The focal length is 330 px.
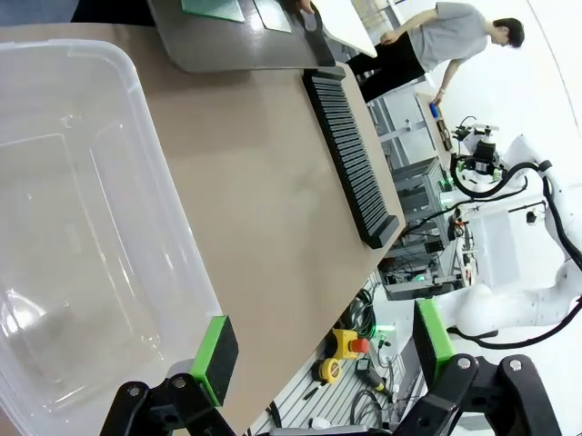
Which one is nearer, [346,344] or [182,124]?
[182,124]

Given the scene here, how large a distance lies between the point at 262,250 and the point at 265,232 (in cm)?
3.3

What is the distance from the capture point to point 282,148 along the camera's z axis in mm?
616

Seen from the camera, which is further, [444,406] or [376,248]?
[376,248]

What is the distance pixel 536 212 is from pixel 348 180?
2471 millimetres

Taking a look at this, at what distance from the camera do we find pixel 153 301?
0.335 m

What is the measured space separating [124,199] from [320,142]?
20.50 inches

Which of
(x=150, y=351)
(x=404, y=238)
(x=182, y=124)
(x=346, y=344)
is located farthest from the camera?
(x=404, y=238)

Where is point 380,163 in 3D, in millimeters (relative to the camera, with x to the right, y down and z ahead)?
(285, -187, 1012)

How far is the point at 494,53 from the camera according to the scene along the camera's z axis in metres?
2.667

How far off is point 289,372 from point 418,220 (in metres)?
2.170

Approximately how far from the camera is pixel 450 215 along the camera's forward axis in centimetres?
236.8

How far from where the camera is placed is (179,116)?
431 millimetres

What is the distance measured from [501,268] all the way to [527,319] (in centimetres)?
169.0

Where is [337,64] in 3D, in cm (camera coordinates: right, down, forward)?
(14.7, -50.0, 95.0)

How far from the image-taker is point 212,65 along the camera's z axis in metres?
0.420

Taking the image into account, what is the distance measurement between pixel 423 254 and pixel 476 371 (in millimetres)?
2717

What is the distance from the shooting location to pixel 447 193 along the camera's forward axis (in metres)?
2.384

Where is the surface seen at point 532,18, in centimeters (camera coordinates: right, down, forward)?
(254.2, -215.3, 228.8)

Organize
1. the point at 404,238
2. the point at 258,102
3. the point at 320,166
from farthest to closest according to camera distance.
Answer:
the point at 404,238, the point at 320,166, the point at 258,102

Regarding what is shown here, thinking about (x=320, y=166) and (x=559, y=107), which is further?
(x=559, y=107)

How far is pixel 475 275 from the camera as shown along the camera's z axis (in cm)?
232.4

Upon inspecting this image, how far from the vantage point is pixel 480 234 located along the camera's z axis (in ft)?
7.687
